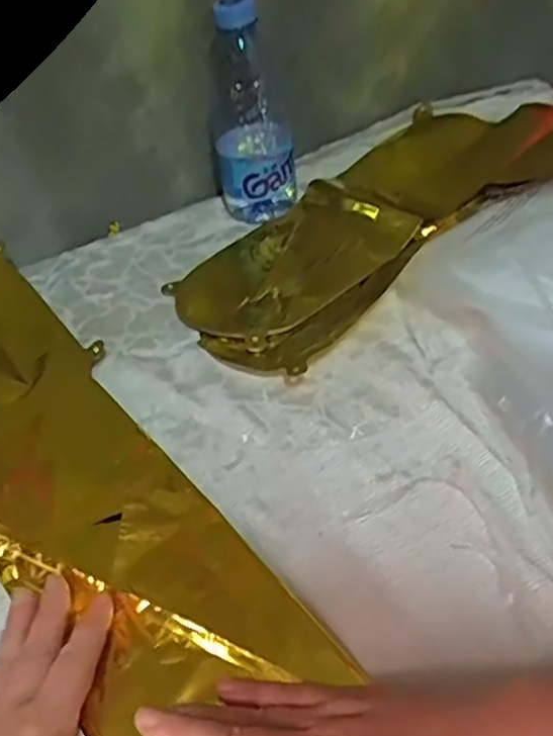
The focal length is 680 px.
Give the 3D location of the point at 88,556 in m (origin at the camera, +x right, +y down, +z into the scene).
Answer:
(-0.108, 0.108, 0.372)

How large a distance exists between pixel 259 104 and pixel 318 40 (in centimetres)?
10.2

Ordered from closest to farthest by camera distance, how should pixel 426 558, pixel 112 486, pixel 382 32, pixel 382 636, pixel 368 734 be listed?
pixel 368 734
pixel 382 636
pixel 426 558
pixel 112 486
pixel 382 32

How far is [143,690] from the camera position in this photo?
0.31 metres

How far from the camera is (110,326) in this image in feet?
1.79

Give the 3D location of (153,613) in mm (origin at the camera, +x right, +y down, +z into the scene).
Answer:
(-65, 130, 340)

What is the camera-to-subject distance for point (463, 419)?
0.44 m

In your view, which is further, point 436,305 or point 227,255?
point 227,255

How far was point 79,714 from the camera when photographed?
28.8 centimetres

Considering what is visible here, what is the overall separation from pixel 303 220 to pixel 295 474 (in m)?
0.29

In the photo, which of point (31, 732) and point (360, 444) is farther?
point (360, 444)

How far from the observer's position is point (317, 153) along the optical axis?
0.69 m

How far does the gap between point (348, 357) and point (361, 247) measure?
0.13 m

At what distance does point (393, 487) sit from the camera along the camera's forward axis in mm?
405

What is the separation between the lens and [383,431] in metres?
0.44

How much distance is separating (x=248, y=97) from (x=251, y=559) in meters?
0.38

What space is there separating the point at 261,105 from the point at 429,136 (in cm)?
19.6

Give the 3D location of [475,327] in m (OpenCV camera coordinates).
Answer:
(0.137, -0.025, 0.488)

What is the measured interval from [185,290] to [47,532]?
10.14 inches

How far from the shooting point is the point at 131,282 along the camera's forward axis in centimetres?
58.5

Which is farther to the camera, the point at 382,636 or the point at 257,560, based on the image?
the point at 257,560

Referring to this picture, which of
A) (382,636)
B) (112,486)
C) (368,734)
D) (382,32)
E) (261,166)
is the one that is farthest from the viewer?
(382,32)

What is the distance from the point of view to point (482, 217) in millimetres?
513
